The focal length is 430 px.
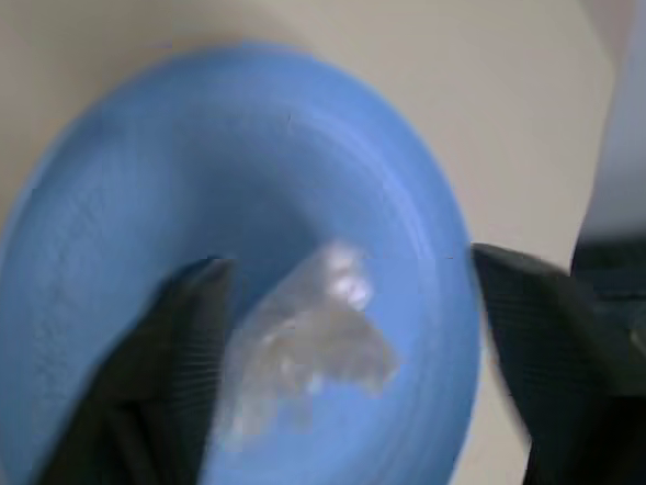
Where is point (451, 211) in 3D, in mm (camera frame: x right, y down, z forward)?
(65, -16, 222)

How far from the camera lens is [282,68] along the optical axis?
6.84 inches

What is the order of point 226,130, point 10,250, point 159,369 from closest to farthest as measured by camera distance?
point 159,369 < point 10,250 < point 226,130

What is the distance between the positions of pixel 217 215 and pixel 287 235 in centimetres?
3.2

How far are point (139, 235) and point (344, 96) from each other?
0.108m

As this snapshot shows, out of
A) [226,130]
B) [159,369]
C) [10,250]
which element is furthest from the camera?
[226,130]

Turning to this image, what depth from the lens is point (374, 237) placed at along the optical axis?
7.95 inches

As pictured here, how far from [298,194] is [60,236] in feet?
0.297

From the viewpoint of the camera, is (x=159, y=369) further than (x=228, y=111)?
No

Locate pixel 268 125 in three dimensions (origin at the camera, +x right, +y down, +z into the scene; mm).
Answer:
(-22, -46, 171)

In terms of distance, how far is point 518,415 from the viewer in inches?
3.12

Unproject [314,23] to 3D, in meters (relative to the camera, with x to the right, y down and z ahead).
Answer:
(-0.004, -0.106, 0.209)

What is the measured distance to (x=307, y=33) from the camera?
0.206 m

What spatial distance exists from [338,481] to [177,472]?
0.400 ft

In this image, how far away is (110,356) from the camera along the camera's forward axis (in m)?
0.065

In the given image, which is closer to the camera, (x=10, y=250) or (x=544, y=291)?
(x=544, y=291)

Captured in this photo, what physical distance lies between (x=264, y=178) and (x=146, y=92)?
5.2cm

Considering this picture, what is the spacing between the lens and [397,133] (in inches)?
8.13

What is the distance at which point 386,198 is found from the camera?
0.207 m

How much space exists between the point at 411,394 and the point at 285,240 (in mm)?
92

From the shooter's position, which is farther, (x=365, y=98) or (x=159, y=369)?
(x=365, y=98)

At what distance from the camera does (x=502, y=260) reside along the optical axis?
9.1cm

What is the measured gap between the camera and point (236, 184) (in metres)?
0.162
